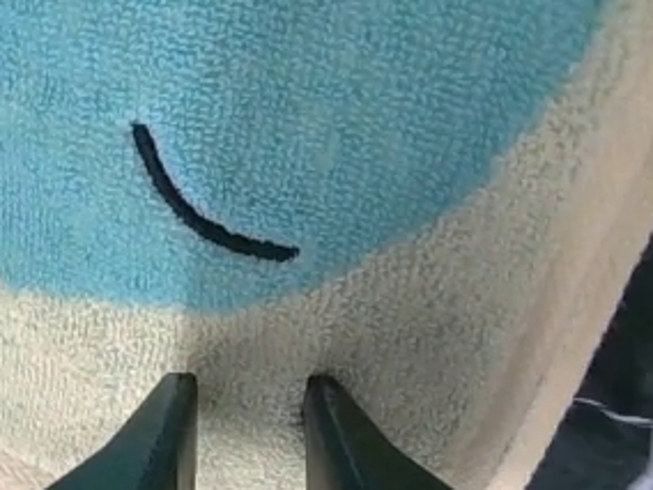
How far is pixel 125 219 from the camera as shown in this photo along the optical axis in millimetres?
139

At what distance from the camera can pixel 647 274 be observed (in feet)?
0.419

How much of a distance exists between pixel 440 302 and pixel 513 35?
0.040 metres

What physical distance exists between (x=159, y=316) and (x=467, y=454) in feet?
0.180

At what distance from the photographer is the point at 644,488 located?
0.469 feet

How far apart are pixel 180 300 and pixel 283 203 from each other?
0.026m

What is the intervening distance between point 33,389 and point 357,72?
85mm

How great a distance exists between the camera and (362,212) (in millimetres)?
132

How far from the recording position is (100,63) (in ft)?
0.419

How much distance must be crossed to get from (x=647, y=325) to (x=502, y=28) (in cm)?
4.8

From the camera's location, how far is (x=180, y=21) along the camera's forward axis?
0.123 meters

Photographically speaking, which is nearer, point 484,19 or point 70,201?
point 484,19

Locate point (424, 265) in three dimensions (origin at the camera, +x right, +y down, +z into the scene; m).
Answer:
(0.014, 0.003, 0.133)

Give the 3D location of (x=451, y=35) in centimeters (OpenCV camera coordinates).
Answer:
(1.6, -2.7, 11.7)

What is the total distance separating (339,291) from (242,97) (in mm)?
33

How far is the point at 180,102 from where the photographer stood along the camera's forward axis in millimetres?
128

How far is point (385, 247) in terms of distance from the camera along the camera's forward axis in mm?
133

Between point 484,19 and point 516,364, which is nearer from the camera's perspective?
point 484,19

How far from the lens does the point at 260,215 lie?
13.5 centimetres

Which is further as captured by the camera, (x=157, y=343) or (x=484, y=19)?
(x=157, y=343)

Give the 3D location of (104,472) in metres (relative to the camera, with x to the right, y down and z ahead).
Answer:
(-0.025, 0.025, 0.098)
